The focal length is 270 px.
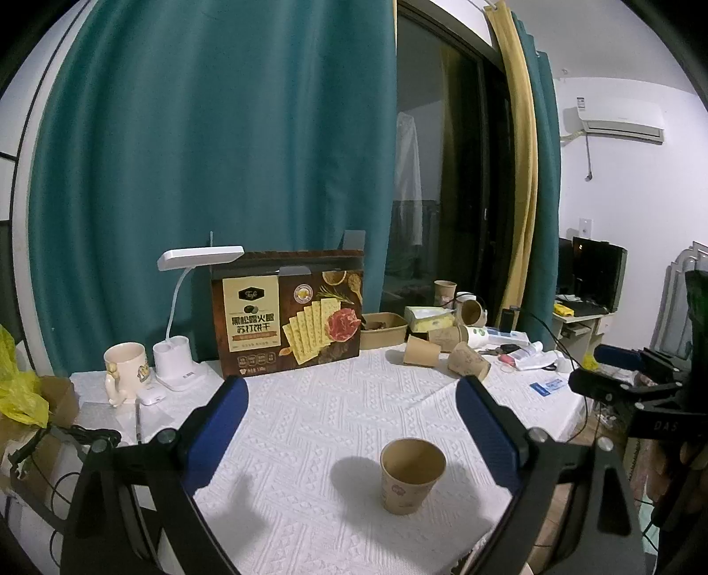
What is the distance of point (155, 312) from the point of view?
0.495m

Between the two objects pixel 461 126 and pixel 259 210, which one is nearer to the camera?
pixel 259 210

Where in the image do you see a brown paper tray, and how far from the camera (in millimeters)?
(384, 333), 703 millimeters

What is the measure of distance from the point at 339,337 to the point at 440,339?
0.259 meters

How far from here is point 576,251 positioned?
1.401 m

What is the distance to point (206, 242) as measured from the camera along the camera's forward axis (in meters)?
0.523

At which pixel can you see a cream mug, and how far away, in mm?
(126,364), 368 mm

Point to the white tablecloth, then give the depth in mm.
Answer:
(336, 416), 444 mm

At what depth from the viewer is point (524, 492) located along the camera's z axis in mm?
46

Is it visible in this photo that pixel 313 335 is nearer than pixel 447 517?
No

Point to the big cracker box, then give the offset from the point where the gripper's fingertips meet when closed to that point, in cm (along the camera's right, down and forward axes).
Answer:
(286, 320), offset (-13.1, 0.2, 41.9)

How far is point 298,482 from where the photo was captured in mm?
297

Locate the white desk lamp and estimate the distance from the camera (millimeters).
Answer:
[173,358], 464 millimeters

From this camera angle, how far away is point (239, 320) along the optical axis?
50.2 cm

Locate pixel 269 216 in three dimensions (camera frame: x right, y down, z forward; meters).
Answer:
(-0.187, -0.195, 0.582)

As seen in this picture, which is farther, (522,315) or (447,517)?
(522,315)

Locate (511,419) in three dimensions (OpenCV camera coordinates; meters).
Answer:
(0.055, 0.040, 0.075)

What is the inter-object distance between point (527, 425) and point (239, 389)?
19.97 inches

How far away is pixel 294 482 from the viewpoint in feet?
0.970

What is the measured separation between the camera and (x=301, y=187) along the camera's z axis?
0.622 metres

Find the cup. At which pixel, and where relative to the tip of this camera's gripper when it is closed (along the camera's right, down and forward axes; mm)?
(413, 476), offset (79, 185, 155)

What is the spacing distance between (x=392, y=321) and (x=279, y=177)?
1.659 feet

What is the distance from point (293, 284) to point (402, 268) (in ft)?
3.816
